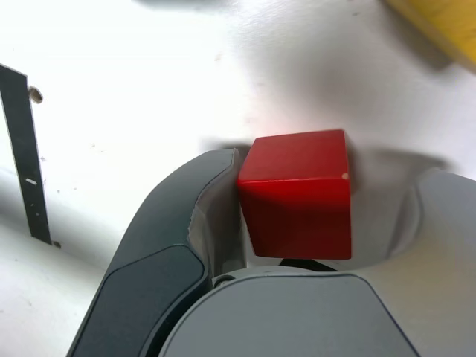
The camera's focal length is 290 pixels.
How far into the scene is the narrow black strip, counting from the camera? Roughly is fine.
190 mm
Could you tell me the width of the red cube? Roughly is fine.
40 mm
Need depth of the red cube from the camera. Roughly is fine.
103 mm
